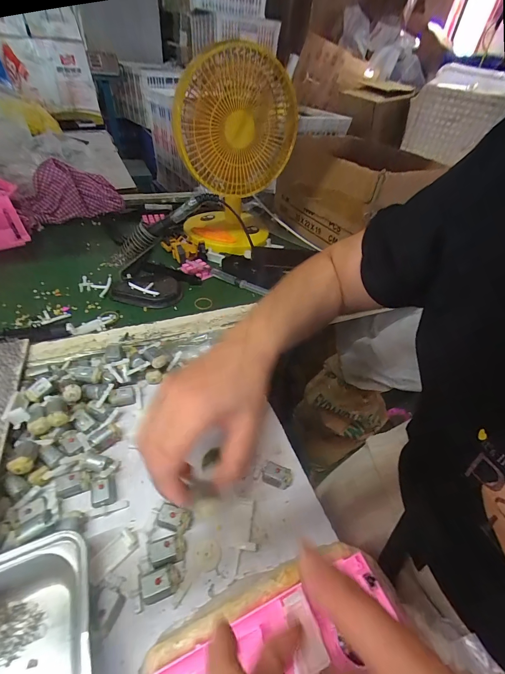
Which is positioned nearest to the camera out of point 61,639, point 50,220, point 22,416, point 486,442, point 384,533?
point 486,442

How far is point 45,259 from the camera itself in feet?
1.929

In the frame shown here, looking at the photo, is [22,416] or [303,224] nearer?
[22,416]

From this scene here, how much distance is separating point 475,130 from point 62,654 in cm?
143.8

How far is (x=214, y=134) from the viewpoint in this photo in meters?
0.531

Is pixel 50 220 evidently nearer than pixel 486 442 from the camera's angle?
No

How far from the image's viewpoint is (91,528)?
272mm

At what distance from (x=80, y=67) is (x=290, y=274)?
1.899m

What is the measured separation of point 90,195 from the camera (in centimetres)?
71.8

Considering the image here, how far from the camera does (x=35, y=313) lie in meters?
0.464

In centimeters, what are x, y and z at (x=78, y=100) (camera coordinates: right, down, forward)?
(-88.8, -120.3, 155.1)

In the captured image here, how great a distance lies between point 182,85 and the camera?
504 mm

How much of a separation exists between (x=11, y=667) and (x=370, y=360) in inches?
25.79

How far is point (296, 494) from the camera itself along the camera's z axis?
1.004 feet

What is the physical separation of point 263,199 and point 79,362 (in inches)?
23.48

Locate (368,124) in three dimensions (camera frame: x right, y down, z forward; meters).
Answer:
(0.453, -0.829, 1.186)

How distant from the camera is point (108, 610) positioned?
8.82 inches

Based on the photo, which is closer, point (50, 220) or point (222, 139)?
point (222, 139)

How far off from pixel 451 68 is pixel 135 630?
60.77 inches

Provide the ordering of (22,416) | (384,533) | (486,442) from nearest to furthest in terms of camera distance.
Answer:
(486,442) → (22,416) → (384,533)

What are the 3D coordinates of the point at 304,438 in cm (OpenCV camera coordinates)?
(18.0, 35.0, 104.7)

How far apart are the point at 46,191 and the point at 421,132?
3.783 ft

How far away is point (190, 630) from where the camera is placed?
20.4 centimetres
